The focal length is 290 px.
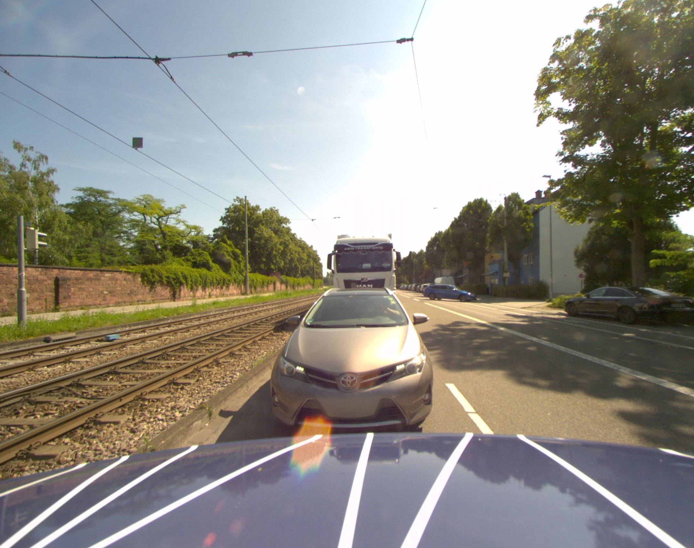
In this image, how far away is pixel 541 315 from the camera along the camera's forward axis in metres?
14.3

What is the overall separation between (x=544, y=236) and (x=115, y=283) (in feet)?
118

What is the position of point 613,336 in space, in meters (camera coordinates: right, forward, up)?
(8.16, 8.23, -1.91)

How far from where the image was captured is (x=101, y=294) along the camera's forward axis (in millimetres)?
16824

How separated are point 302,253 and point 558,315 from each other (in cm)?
6408

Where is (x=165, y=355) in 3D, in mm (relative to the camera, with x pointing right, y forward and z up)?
(-4133, 7042, -1880)

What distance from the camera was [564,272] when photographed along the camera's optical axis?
1146 inches

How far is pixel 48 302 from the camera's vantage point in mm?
14247

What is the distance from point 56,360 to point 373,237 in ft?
33.2

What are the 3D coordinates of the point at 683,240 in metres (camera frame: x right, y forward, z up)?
(17.92, 14.21, 1.79)

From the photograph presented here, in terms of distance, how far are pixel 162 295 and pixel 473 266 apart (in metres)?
40.5

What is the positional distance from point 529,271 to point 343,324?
110 feet

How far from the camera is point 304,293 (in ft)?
126

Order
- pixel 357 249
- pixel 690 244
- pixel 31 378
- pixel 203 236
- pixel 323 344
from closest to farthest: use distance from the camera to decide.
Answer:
pixel 323 344 → pixel 31 378 → pixel 357 249 → pixel 690 244 → pixel 203 236

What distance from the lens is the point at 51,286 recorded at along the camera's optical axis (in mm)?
14442

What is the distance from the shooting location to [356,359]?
2.98m

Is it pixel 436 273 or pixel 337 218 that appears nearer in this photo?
pixel 337 218

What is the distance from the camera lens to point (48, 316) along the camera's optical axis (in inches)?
551

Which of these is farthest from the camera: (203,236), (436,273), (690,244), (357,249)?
(436,273)

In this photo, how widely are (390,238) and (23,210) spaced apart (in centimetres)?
3117

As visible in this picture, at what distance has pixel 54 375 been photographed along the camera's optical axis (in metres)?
6.08

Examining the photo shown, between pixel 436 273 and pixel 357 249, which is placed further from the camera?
pixel 436 273

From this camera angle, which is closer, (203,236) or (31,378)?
(31,378)
